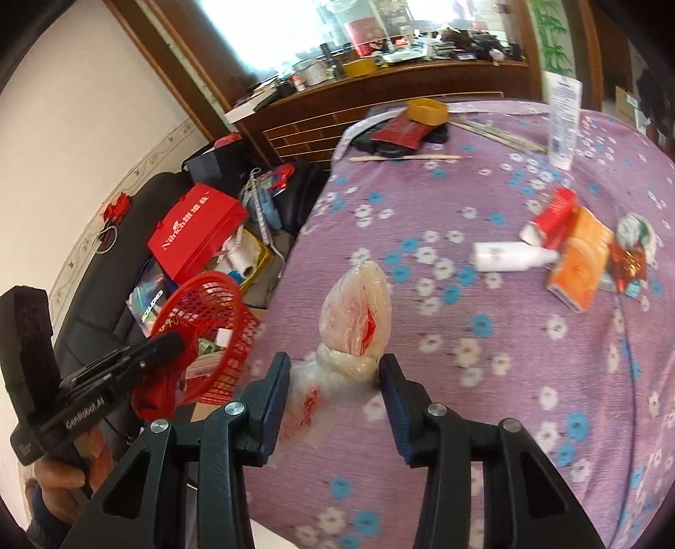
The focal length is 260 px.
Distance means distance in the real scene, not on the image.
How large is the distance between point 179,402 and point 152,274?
914 millimetres

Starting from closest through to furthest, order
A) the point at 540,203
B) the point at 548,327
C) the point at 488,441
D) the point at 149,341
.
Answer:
the point at 488,441 → the point at 149,341 → the point at 548,327 → the point at 540,203

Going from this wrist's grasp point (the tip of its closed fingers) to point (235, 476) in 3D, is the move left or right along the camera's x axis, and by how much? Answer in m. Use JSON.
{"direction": "left", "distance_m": 0.025}

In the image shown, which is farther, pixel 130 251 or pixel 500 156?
pixel 130 251

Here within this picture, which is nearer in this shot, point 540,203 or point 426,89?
point 540,203

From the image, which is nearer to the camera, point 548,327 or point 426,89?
point 548,327

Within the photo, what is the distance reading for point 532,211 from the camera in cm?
24.7

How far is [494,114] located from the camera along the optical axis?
0.38 meters

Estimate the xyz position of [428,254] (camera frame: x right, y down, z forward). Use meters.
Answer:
(0.109, -0.043, 0.279)

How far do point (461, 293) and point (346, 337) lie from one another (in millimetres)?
182

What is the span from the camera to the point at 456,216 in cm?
29.1

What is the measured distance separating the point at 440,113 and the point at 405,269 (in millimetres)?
312

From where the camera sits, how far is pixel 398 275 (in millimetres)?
280

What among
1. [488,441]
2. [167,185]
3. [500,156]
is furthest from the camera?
[167,185]

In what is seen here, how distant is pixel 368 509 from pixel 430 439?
0.17 metres

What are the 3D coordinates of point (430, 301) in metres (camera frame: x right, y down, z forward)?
(0.098, 0.010, 0.248)

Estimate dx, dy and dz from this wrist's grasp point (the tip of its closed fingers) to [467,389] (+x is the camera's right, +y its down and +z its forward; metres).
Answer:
(0.114, 0.047, 0.061)

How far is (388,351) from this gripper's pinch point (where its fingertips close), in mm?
123

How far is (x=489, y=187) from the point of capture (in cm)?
29.4

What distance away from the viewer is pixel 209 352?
0.42 metres

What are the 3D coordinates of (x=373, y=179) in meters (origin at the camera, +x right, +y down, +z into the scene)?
(0.063, -0.179, 0.382)

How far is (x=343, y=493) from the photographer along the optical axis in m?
0.17

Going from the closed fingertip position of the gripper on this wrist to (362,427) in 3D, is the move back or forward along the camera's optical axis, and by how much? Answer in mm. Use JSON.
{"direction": "forward", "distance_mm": 79}

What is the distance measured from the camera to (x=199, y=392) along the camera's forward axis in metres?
0.26

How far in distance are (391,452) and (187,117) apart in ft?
6.01

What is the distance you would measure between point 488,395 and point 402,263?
17.0cm

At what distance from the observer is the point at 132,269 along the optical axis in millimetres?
866
